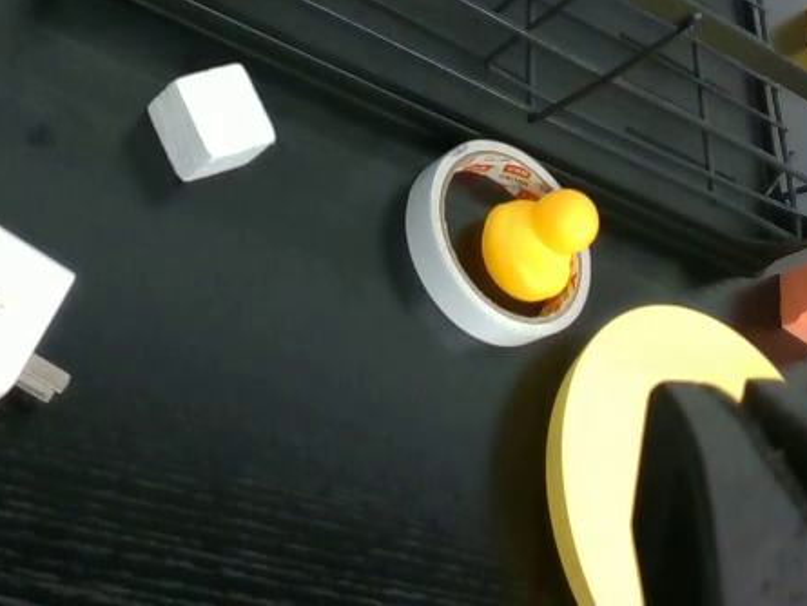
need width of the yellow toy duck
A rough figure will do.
About 5 centimetres, judging by the image.
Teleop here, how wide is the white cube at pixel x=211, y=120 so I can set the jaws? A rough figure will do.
That'd be about 4 centimetres.
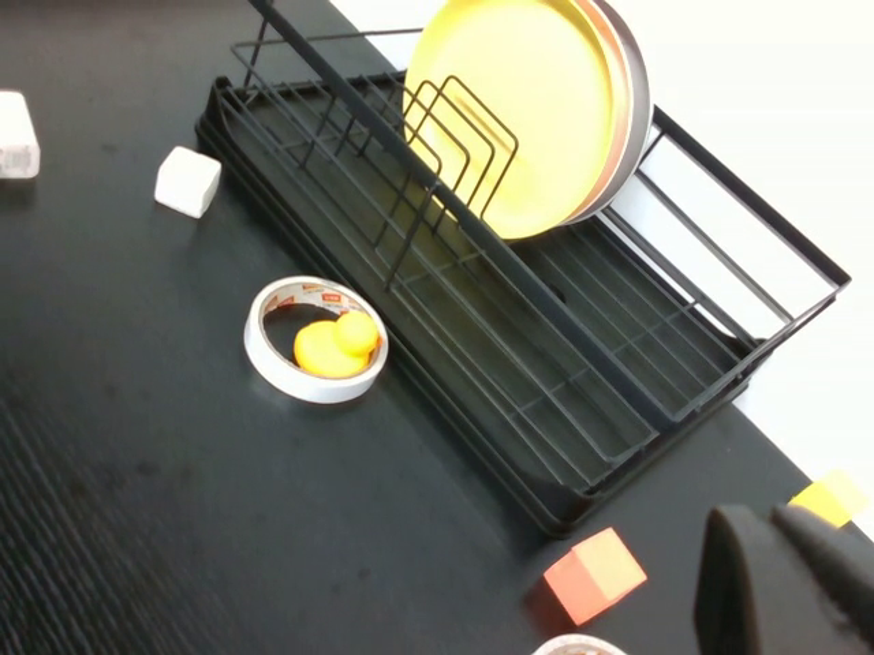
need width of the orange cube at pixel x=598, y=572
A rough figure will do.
About 5 centimetres, judging by the image.
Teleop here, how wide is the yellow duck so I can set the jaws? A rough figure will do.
That'd be about 4 centimetres.
